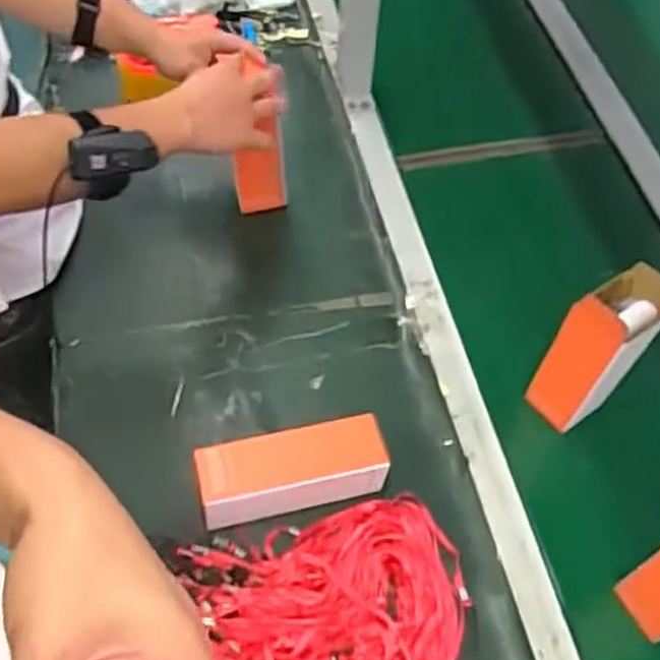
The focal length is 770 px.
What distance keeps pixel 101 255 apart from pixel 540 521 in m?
0.612

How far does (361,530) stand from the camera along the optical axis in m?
0.740

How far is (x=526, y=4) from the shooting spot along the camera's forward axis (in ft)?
4.382

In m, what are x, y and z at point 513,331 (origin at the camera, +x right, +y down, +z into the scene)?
(0.241, 0.002, 1.019)

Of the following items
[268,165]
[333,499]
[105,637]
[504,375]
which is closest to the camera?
[105,637]

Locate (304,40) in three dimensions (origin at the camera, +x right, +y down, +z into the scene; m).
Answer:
(-0.040, -0.445, 1.183)

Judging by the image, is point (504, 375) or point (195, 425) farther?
point (504, 375)

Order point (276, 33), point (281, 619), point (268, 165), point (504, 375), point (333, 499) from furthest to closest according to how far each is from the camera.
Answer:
point (276, 33), point (504, 375), point (268, 165), point (333, 499), point (281, 619)

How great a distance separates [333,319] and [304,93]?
43.5cm

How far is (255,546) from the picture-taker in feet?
2.399

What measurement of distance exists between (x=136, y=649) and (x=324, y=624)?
1.269ft

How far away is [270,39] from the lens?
1184mm

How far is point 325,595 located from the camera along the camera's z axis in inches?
27.61

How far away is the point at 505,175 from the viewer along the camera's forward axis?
104.5cm

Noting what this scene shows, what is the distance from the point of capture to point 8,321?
857 millimetres

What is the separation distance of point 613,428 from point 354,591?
0.370 m

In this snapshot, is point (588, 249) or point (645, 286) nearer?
point (645, 286)

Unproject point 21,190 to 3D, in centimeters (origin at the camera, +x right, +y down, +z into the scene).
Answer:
(-25.6, -11.6, 63.1)

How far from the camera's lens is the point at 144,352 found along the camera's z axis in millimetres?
854

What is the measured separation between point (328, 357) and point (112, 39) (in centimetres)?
45.6

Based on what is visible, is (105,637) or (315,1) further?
(315,1)

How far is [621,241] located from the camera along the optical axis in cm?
101.7

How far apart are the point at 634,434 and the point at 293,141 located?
61.0cm
